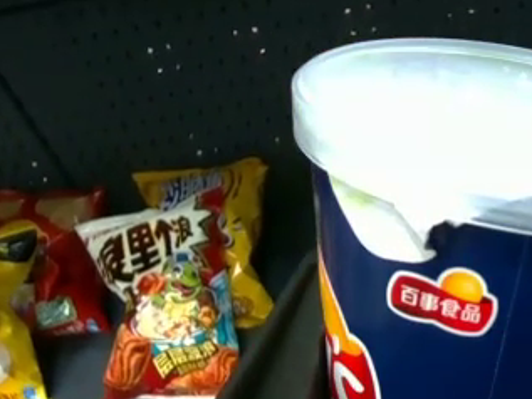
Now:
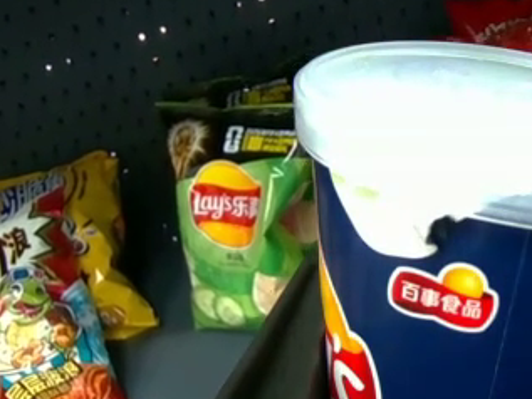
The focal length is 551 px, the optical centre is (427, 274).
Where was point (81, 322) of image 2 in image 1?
[221, 308]
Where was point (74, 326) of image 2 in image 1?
[216, 310]
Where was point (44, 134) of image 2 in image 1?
[210, 137]
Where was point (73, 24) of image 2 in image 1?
[261, 49]
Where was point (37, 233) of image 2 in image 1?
[200, 224]
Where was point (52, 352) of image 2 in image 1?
[197, 330]
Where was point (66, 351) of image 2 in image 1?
[207, 331]
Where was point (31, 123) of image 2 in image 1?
[202, 126]
